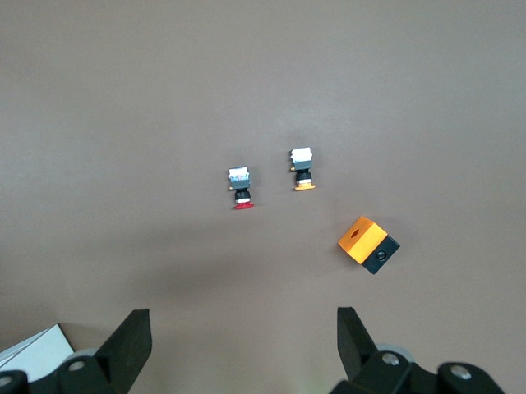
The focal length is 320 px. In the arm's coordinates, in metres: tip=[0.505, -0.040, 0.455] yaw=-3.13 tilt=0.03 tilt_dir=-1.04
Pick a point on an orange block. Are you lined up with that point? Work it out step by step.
Orange block: at (367, 244)
Spot straight below the gripper: (260, 207)
Gap right in the picture ≈ 0.186 m
Gap up in the picture ≈ -0.059 m
Picture right, in the arm's axes = (cos(yaw), sin(yaw)) = (cos(-3.13), sin(-3.13)) = (-1.000, -0.012)
Picture up, in the arm's axes = (-sin(yaw), cos(yaw)) = (0.012, -1.000)
Move = gap right · picture right + gap up · picture up = 0.186 · (-1.000, -0.012) + (-0.059) · (0.012, -1.000) = (-0.187, 0.057) m
Goal = tip + move = (0.505, -0.040) + (-0.187, 0.057) = (0.318, 0.017) m
Length of the move = √((-0.187)² + 0.057²) = 0.195 m
Lined up (within 0.02 m)? 0.195 ≥ 0.02, so no
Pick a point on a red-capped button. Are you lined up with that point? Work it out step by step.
Red-capped button: at (241, 189)
Spot straight below the gripper: (260, 207)
Gap right in the picture ≈ -0.036 m
Gap up in the picture ≈ 0.038 m
Picture right, in the arm's axes = (cos(yaw), sin(yaw)) = (cos(-3.13), sin(-3.13)) = (-1.000, -0.012)
Picture up, in the arm's axes = (-sin(yaw), cos(yaw)) = (0.012, -1.000)
Move = gap right · picture right + gap up · picture up = -0.036 · (-1.000, -0.012) + 0.038 · (0.012, -1.000) = (0.036, -0.038) m
Goal = tip + move = (0.505, -0.040) + (0.036, -0.038) = (0.541, -0.078) m
Length of the move = √(0.036² + (-0.038)²) = 0.052 m
Lined up (within 0.02 m)? 0.052 ≥ 0.02, so no
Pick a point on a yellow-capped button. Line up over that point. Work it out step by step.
Yellow-capped button: at (302, 169)
Spot straight below the gripper: (260, 207)
Gap right in the picture ≈ 0.077 m
Gap up in the picture ≈ 0.073 m
Picture right, in the arm's axes = (cos(yaw), sin(yaw)) = (cos(-3.13), sin(-3.13)) = (-1.000, -0.012)
Picture up, in the arm's axes = (-sin(yaw), cos(yaw)) = (0.012, -1.000)
Move = gap right · picture right + gap up · picture up = 0.077 · (-1.000, -0.012) + 0.073 · (0.012, -1.000) = (-0.076, -0.074) m
Goal = tip + move = (0.505, -0.040) + (-0.076, -0.074) = (0.429, -0.114) m
Length of the move = √((-0.076)² + (-0.074)²) = 0.106 m
Lined up before the move (within 0.02 m)? 0.106 ≥ 0.02, so no
